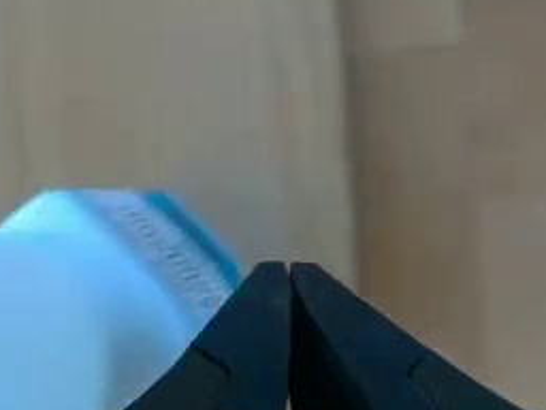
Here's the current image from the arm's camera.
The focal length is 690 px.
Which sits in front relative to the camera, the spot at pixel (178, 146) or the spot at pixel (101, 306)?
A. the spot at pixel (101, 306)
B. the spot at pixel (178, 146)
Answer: A
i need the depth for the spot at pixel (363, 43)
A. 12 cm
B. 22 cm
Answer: B
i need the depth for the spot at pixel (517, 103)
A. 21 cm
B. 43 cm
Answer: A
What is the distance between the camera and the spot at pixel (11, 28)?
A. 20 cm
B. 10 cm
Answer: A
